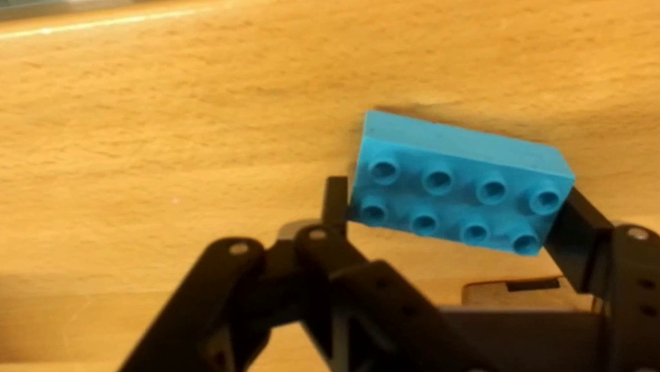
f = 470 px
which one is more distant the light-blue studded block seen at 462,195 or the wooden counter seen at 173,109 the wooden counter
Let me know the depth of point 286,37. A rough figure will do. 15 cm
Is the separation between point 448,225 and the camera under 40 cm? (Y/N) Y
